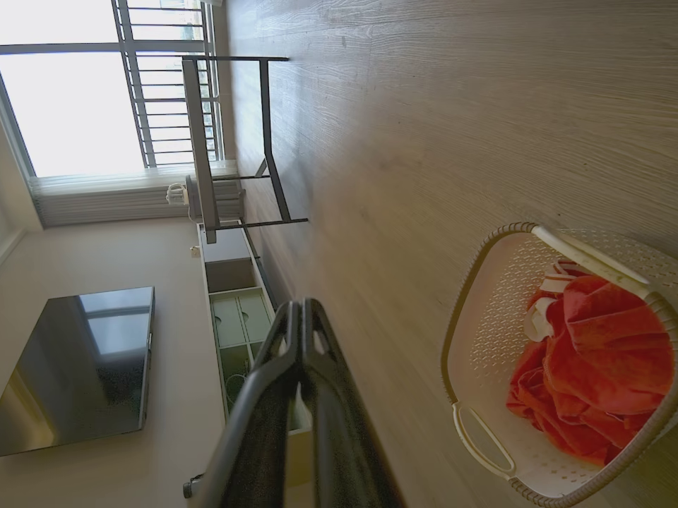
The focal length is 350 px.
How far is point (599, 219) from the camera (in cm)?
42.1
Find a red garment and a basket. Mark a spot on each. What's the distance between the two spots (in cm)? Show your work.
Red garment: pixel (592, 376), depth ~ 37.0 cm
Basket: pixel (539, 464), depth ~ 41.6 cm
Difference across the image ~ 12.8 cm
Depth difference = 41.6 - 37.0 = 4.6 cm
Distance = sqrt(difference across the image**2 + depth difference**2) = sqrt(12.8**2 + 4.6**2) = 13.6 cm
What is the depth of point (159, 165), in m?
3.637
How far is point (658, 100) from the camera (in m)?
0.348
